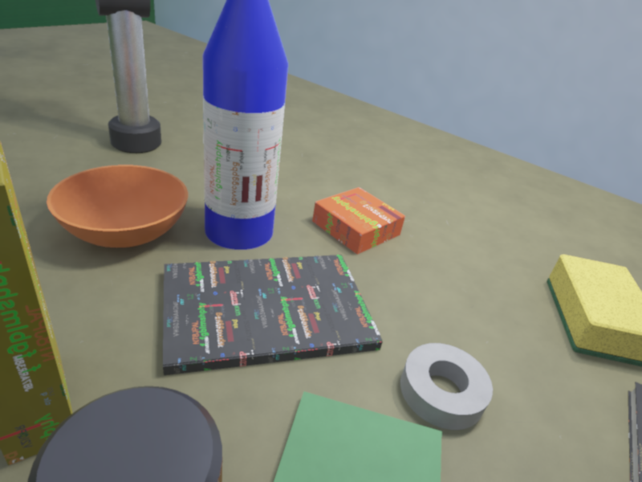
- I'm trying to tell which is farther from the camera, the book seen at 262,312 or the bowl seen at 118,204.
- The bowl.
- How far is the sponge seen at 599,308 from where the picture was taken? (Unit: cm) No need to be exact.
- Around 43 cm.
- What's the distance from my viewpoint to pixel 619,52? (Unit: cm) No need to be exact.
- Around 228 cm.
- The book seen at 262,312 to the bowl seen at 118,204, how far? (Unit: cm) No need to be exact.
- Around 23 cm.
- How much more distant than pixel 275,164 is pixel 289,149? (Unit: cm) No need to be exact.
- Around 26 cm.
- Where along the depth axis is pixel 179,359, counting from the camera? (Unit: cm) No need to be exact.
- Around 35 cm.
